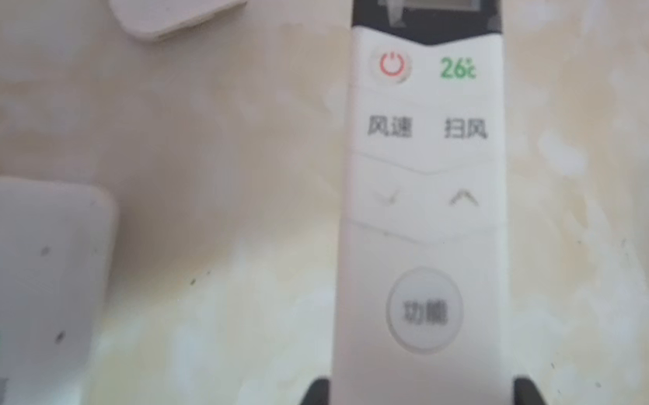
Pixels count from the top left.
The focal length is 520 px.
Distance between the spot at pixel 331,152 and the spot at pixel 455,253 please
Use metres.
around 0.101 metres
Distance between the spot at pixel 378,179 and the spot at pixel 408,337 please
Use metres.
around 0.024 metres
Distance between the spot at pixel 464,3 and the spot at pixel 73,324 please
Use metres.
around 0.121 metres
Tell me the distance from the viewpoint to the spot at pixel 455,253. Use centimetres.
around 8.5 centimetres
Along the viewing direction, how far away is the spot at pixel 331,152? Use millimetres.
around 181 millimetres
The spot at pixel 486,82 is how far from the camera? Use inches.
around 3.4 inches
